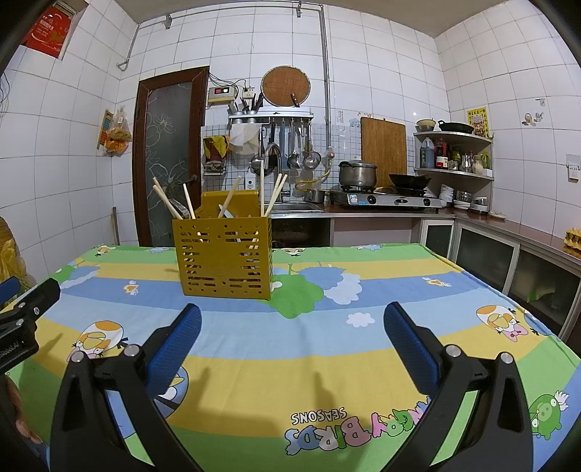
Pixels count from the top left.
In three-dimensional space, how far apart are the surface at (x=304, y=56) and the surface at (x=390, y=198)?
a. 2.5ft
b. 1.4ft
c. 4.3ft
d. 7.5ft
c

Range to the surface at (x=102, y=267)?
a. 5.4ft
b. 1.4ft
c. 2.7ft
b

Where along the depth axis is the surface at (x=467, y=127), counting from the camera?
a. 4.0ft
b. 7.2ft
a

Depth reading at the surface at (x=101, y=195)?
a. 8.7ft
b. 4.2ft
b

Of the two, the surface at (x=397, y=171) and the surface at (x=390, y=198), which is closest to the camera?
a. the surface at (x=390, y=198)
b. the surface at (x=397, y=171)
a

